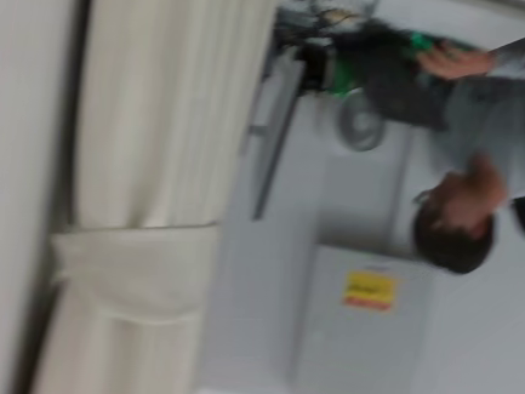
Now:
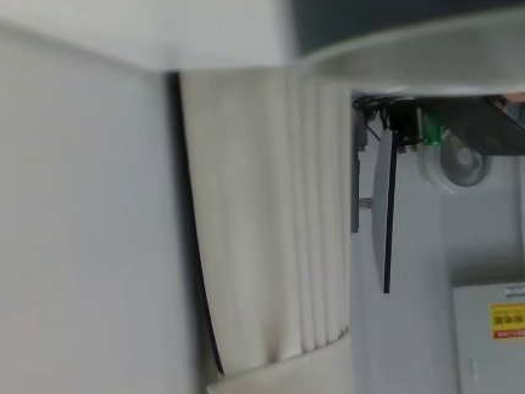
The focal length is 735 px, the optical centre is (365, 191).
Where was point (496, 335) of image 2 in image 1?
[348, 300]
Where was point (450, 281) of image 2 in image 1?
[316, 240]
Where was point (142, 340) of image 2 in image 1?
[0, 156]
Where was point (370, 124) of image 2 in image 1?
[279, 58]
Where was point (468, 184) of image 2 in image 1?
[359, 149]
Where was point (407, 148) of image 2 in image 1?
[310, 92]
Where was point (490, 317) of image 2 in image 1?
[346, 281]
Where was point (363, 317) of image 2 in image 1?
[222, 253]
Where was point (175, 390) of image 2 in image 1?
[21, 227]
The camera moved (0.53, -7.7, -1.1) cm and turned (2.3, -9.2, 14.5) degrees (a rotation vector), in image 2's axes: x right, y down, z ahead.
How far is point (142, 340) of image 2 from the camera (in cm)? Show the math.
In image 1: (0, 156)
Lens distortion: small
Corrected for the turn = (0, 156) rotated by (-2.3, 9.2, -14.5) degrees = (142, 259)
Parallax in y = 259 - 340 = -81 px
Pixels from centre = 259 - 191 = 68 px
Depth = (focal length × move down - pixels from centre × move ahead) / parallax = (735 × (-7.7) - 68 × (-1.1)) / (-81) = (-5659.5 - (-74.8)) / (-81) = -5584.7 / (-81) = 68.9 cm
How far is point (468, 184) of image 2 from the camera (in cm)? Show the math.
In image 1: (359, 149)
Lens distortion: small
Corrected for the turn = (359, 149) rotated by (-2.3, 9.2, -14.5) degrees = (470, 166)
Parallax in y = 166 - 184 = -18 px
Pixels from centre = 166 - 191 = -25 px
Depth = (focal length × move down - pixels from centre × move ahead) / parallax = (735 × (-7.7) - (-25) × (-1.1)) / (-18) = (-5659.5 - 27.5) / (-18) = -5687 / (-18) = 315.9 cm
